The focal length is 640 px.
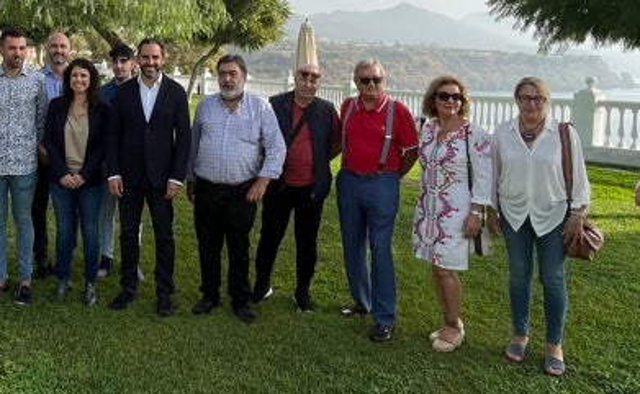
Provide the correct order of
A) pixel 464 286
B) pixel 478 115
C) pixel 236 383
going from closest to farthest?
pixel 236 383 < pixel 464 286 < pixel 478 115

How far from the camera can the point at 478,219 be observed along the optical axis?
3769 millimetres

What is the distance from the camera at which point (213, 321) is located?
4.25 meters

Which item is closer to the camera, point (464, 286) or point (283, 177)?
point (283, 177)

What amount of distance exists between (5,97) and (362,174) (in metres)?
2.38

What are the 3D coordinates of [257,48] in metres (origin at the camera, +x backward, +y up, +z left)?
(-28.29, 6.65, 2.79)

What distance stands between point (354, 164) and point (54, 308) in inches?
87.3

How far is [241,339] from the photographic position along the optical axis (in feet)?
13.1

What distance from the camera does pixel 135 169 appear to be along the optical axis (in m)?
4.10

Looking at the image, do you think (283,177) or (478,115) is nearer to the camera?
(283,177)

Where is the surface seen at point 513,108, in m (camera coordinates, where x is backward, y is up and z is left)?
(-13.10, 1.77, -3.81)

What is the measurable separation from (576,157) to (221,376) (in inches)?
88.5

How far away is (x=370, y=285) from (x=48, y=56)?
10.2 ft

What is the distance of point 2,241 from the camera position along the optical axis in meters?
4.27

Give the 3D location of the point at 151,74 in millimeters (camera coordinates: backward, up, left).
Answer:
(-4047, 794, 1091)

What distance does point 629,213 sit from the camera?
8450mm

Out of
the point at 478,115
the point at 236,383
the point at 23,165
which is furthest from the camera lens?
the point at 478,115

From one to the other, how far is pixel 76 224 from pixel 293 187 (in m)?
1.55

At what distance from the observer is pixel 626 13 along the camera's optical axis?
6.42m

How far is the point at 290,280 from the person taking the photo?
526 centimetres

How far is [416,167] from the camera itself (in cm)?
1114

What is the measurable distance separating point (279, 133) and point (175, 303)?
1.44m

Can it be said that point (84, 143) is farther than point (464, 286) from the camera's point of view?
No
